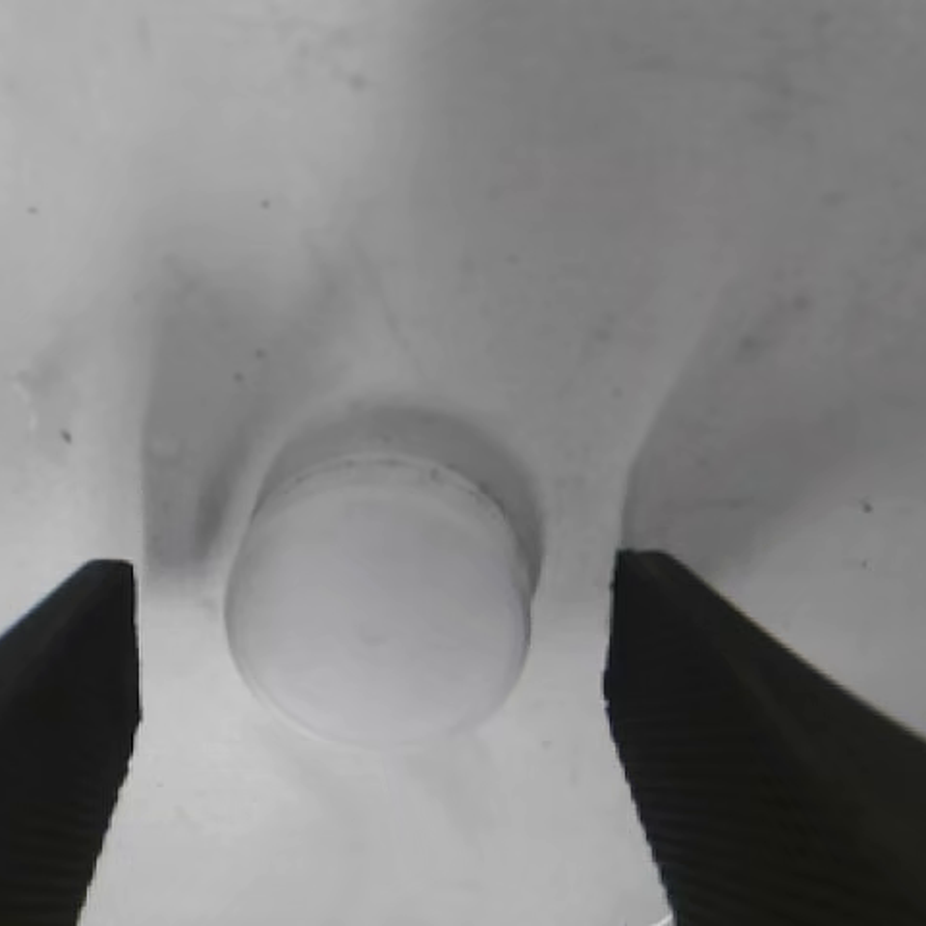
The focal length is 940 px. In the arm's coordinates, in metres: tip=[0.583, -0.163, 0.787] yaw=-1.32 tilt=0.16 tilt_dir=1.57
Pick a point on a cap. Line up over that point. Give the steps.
Cap: at (377, 608)
Where the gripper would land: (375, 626)
Error right in the image ≈ 0.001 m
Error up in the image ≈ 0.005 m
Image right, in the arm's axes = (cos(yaw), sin(yaw)) = (cos(-1.32), sin(-1.32)) = (0.248, -0.969)
Image up, in the arm's axes = (-sin(yaw), cos(yaw)) = (0.969, 0.248)
Move = error right × image right + error up × image up = 0.001 × (0.248, -0.969) + 0.005 × (0.969, 0.248) = (0.005, 0.000) m
New position = tip + move = (0.583, -0.163) + (0.005, 0.000) = (0.588, -0.163) m
Length of the move = √(0.005² + 0.000²) = 0.005 m
Lined up to begin with (within 0.02 m)? 0.005 < 0.02, so yes
